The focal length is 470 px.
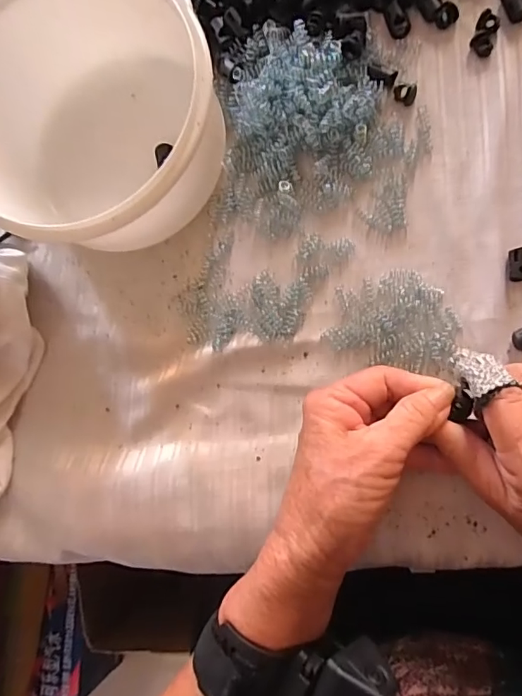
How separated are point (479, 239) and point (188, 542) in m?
0.267

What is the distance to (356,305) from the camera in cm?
29.7

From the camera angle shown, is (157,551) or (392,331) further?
(157,551)

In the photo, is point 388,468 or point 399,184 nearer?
point 388,468

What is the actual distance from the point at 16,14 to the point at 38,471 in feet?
0.945

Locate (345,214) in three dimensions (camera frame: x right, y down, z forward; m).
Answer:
(0.057, -0.087, 0.305)

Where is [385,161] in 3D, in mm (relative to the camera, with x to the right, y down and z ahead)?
(81, -120, 297)

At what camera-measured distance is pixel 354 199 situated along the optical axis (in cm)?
30.4

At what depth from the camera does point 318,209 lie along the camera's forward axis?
30.8 centimetres

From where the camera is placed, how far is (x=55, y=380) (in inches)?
13.82

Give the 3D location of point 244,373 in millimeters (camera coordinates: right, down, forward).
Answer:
(-9, 17, 313)

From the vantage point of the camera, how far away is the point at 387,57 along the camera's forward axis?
0.997ft

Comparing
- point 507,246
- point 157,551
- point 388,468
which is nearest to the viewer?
point 388,468

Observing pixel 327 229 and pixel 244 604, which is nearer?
pixel 244 604

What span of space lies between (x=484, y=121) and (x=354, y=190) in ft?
0.302

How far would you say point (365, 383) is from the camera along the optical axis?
0.254 metres

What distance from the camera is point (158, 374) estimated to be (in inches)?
12.80

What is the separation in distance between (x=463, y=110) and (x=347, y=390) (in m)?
0.199

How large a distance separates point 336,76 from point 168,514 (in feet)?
0.974

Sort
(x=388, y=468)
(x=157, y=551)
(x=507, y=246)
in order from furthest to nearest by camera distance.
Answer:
(x=157, y=551), (x=507, y=246), (x=388, y=468)

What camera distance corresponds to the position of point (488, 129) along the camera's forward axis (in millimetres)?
287

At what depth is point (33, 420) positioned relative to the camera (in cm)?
35.3

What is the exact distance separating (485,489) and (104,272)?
0.918ft
